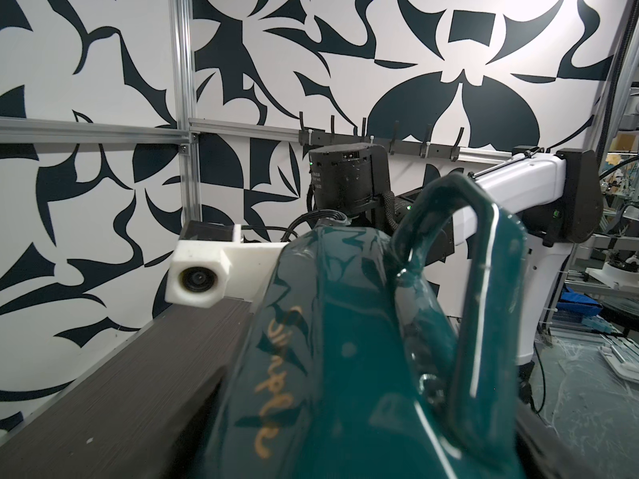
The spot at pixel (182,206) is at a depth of 32 in.
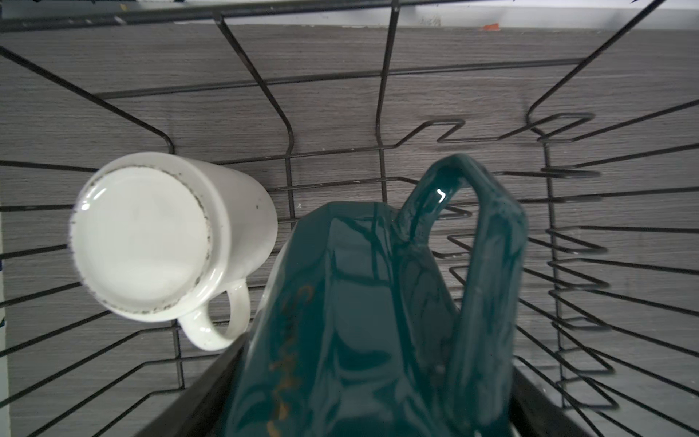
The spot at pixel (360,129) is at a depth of 9 in.
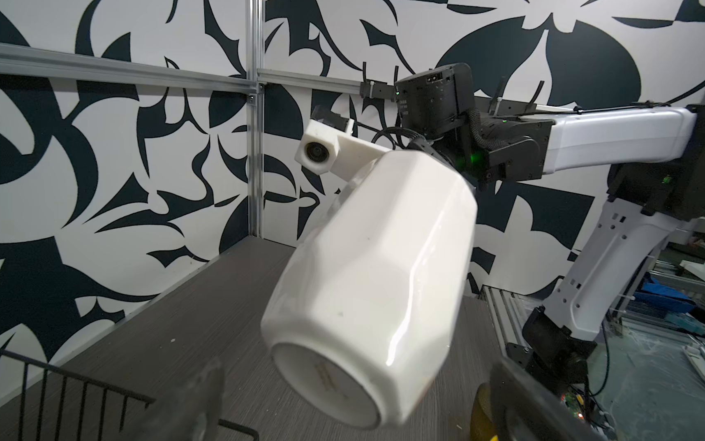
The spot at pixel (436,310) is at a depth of 4 in.
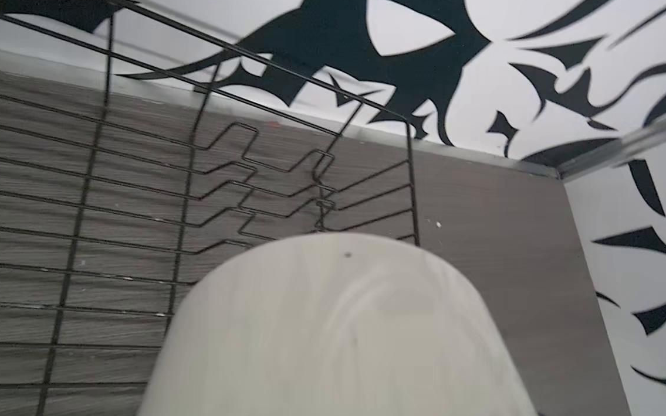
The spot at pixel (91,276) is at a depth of 13 in.
